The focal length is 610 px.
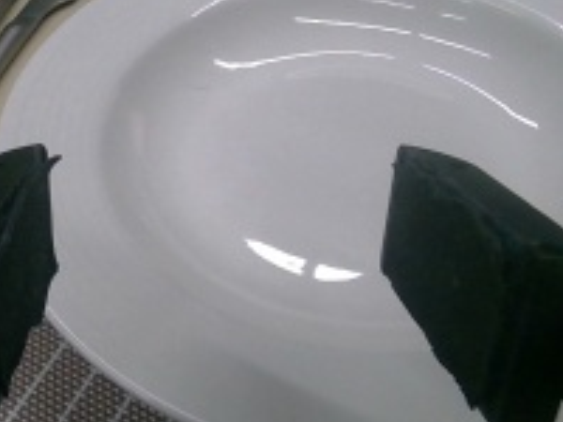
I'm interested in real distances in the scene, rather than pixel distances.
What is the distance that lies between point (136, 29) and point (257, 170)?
2.71 inches

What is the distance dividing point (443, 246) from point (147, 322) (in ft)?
0.242

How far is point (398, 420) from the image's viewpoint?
12.8 cm

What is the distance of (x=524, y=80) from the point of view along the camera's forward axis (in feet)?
0.702

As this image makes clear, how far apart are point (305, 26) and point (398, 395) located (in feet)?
0.493

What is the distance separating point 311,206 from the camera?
19.4 centimetres

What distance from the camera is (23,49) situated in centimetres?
25.1

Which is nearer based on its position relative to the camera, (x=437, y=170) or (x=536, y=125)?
(x=437, y=170)

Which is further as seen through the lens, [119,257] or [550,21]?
[550,21]

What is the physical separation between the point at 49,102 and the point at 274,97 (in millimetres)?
80

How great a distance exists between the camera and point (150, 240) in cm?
16.6

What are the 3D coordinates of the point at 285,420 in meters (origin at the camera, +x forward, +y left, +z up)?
(0.125, 0.000, -0.041)

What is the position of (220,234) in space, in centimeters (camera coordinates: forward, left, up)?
(18.4, 1.9, -0.7)

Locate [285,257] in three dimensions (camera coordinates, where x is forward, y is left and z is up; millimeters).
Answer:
(181, 0, -13)

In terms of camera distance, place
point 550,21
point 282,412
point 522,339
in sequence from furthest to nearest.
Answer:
point 550,21 > point 282,412 > point 522,339

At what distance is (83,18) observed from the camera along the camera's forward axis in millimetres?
208

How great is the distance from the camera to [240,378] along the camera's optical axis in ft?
0.433

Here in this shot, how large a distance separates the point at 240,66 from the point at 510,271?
166 mm

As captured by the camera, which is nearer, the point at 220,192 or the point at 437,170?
the point at 437,170

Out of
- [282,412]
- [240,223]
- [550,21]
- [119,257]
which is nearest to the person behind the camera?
[282,412]

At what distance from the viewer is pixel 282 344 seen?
14.3 centimetres

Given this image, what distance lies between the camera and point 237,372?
0.133m

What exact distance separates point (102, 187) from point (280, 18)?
107mm
